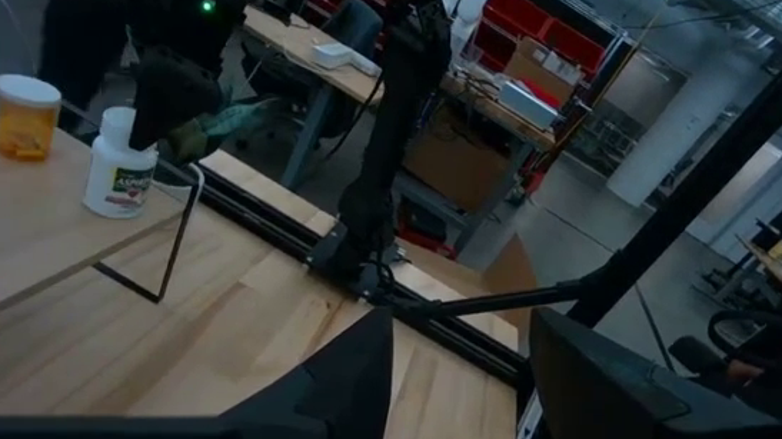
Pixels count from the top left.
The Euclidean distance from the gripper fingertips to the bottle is 0.424 m.
